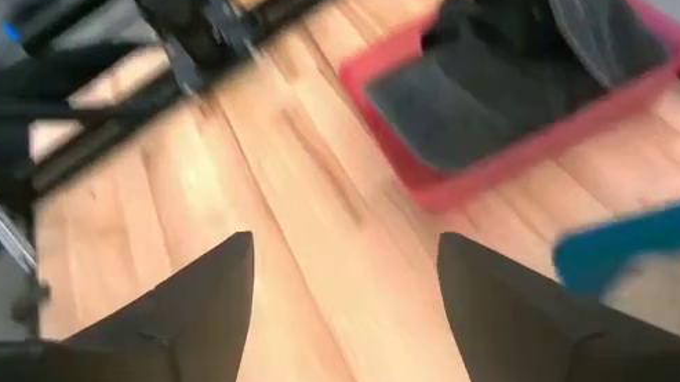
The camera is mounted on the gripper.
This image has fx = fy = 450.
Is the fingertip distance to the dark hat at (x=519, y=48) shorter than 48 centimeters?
yes
